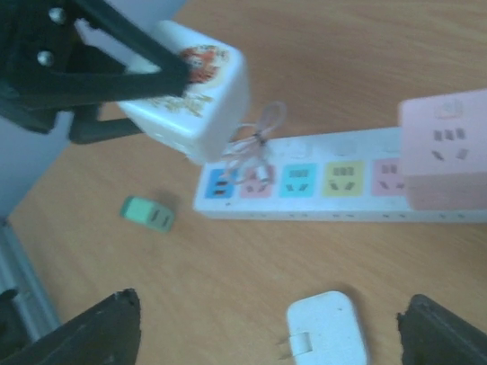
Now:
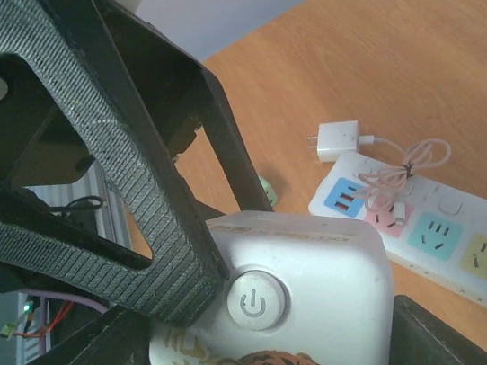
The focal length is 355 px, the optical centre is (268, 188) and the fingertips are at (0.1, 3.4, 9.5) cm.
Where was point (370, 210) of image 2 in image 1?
[241, 184]
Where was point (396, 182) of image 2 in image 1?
[252, 151]
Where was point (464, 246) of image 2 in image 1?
[321, 178]
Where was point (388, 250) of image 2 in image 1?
[266, 210]
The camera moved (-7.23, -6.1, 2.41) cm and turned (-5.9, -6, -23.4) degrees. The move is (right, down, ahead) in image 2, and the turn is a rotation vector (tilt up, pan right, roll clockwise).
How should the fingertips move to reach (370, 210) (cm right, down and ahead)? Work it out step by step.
In image 1: (241, 184)
Lens distortion: small
With the camera's turn undone = (241, 184) rotated by (5.9, 6, 23.4) degrees = (288, 145)
Parallax in x = 288 − 370 = -82 px
Pixels from centre = 288 − 268 = 20 px
Depth = (focal length × move right − pixels from centre × move ahead) ÷ parallax = (355 × (-7.23) − 20 × 2.41) ÷ (-82) = (-2566.65 − 48.2) ÷ (-82) = -2614.85 ÷ (-82) = 31.9 cm
Right of the camera = (x − centre x) × depth ÷ focal length = (370 − 268) × 31.9 ÷ 355 = 9.2 cm
Down from the camera = (y − centre y) × depth ÷ focal length = (210 − 188) × 31.9 ÷ 355 = 2.0 cm
From the fingertips = (right, down, depth) − fingertips = (9.2, 2.0, 31.9) − (0.1, 3.4, 9.5) = (9.1, -1.4, 22.4) cm
Between the fingers? no
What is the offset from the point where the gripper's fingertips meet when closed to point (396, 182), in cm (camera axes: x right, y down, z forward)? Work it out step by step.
In image 1: (252, 151)
Lens distortion: small
With the camera's turn undone = (252, 151) rotated by (5.9, 6, 23.4) degrees = (312, 119)
Parallax in x = 312 − 396 = -84 px
Pixels from centre = 312 − 268 = 44 px
Depth = (focal length × move right − pixels from centre × move ahead) ÷ parallax = (355 × (-7.23) − 44 × 2.41) ÷ (-84) = (-2566.65 − 106.04) ÷ (-84) = -2672.69 ÷ (-84) = 31.8 cm
Right of the camera = (x − centre x) × depth ÷ focal length = (396 − 268) × 31.8 ÷ 355 = 11.5 cm
Down from the camera = (y − centre y) × depth ÷ focal length = (182 − 188) × 31.8 ÷ 355 = -0.5 cm
From the fingertips = (right, down, depth) − fingertips = (11.5, -0.5, 31.8) − (0.1, 3.4, 9.5) = (11.4, -3.9, 22.3) cm
Between the fingers? no
